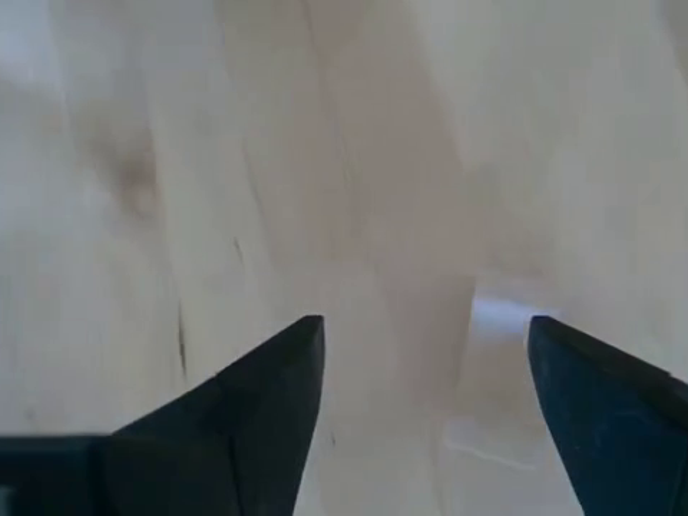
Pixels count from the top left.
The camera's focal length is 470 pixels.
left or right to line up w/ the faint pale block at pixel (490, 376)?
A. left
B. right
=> B
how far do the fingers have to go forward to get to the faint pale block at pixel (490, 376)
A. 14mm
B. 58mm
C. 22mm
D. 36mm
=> B
